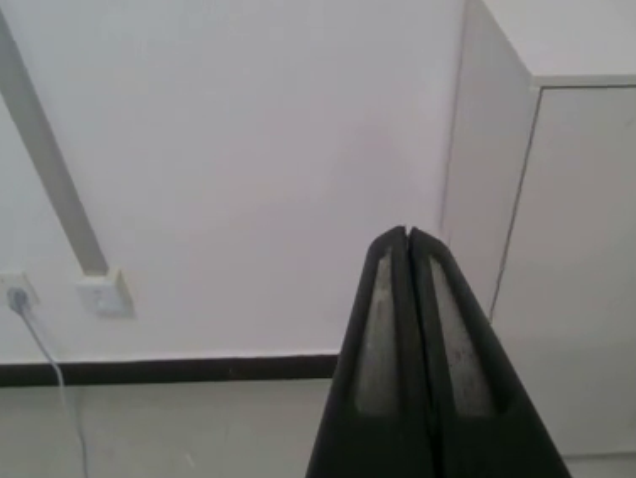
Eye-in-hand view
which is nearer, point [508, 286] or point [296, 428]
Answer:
Point [508, 286].
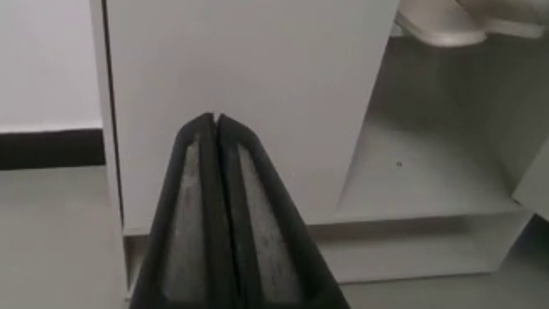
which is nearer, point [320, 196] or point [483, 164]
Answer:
Point [320, 196].
